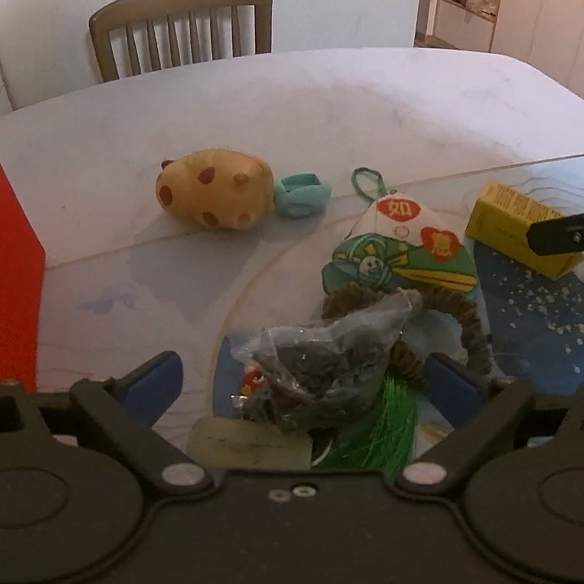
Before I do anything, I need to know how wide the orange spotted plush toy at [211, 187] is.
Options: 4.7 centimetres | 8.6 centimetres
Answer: 4.7 centimetres
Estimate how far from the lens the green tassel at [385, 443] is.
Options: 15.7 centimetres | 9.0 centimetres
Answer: 15.7 centimetres
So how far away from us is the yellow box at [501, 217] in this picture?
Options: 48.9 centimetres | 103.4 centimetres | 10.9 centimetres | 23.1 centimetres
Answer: 23.1 centimetres
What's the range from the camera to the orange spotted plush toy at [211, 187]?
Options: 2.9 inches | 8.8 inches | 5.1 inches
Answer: 8.8 inches
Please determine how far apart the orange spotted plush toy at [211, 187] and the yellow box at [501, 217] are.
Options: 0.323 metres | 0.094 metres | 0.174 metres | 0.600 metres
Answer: 0.174 metres
